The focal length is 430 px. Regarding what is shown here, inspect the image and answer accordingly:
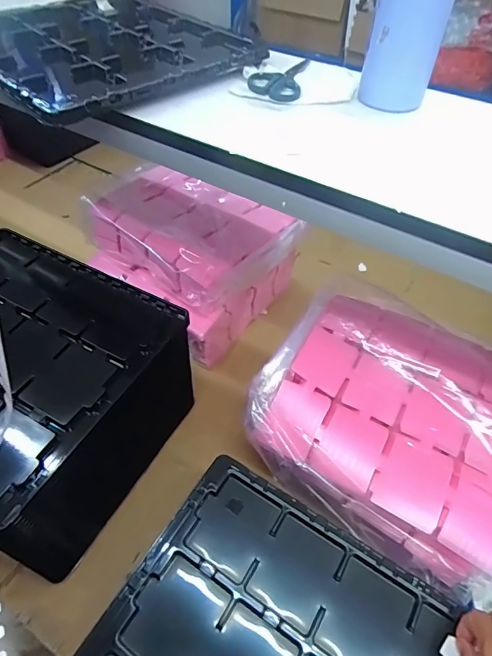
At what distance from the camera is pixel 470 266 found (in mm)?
375

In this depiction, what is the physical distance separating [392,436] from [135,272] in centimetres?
53.9

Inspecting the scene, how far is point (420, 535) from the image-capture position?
509 millimetres

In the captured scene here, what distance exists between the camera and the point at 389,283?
1005mm

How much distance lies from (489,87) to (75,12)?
170.4 cm

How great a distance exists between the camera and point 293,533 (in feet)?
1.610

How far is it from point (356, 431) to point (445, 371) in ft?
0.553

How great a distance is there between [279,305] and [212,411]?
287 mm

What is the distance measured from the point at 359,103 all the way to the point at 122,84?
28.6cm

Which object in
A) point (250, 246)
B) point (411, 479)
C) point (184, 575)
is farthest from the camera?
point (250, 246)

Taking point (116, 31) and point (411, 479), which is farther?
point (116, 31)

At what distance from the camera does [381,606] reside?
0.446 meters

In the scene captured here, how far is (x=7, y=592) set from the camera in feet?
1.939

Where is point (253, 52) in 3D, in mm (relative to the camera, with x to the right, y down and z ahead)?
(10, -374, 577)

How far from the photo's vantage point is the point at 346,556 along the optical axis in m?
0.473

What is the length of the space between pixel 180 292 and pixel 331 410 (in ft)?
1.118

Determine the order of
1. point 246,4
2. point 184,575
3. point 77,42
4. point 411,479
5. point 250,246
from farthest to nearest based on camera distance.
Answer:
point 246,4
point 250,246
point 77,42
point 411,479
point 184,575

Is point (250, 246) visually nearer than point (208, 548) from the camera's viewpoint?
No

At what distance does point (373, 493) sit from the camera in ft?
1.662

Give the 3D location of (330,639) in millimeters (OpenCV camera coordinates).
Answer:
(86, 317, 433)

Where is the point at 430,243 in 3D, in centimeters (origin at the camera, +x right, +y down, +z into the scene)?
(16.7, -7.6, 38.3)

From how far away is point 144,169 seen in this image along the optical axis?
87.7 centimetres
